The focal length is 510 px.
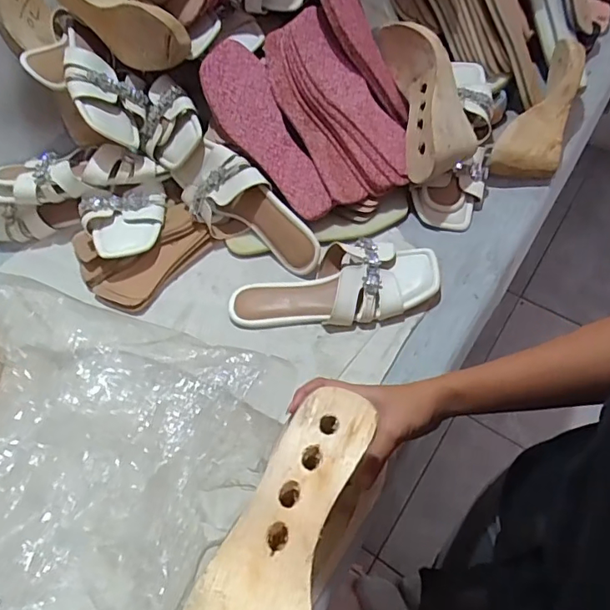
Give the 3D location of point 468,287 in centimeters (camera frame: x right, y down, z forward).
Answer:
(19.2, -2.1, 59.3)

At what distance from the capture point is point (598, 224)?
145.0cm

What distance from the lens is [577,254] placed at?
1.426 m

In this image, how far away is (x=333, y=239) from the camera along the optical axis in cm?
64.7

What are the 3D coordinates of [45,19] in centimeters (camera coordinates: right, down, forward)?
(-32.9, -36.2, 64.4)

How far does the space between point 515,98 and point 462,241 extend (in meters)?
0.269

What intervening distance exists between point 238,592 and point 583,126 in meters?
0.733

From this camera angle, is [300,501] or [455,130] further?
[455,130]

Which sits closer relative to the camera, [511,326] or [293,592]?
[293,592]

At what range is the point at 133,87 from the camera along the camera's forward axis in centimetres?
64.4

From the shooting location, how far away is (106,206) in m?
0.643

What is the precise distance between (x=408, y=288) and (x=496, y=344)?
961 mm

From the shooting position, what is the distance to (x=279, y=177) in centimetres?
62.7

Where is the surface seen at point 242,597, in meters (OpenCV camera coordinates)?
(-0.040, 0.187, 0.332)

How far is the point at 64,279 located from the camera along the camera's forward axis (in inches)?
26.02

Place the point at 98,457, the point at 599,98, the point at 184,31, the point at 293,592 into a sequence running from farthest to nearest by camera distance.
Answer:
the point at 599,98 > the point at 184,31 > the point at 98,457 > the point at 293,592

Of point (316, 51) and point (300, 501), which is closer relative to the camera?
point (300, 501)

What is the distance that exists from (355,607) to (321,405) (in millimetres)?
851

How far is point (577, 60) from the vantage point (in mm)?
662

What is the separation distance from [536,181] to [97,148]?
0.587 meters

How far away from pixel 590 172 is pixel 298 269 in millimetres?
1338

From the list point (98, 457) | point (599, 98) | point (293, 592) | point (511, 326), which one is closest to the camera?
point (293, 592)

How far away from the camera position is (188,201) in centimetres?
65.2
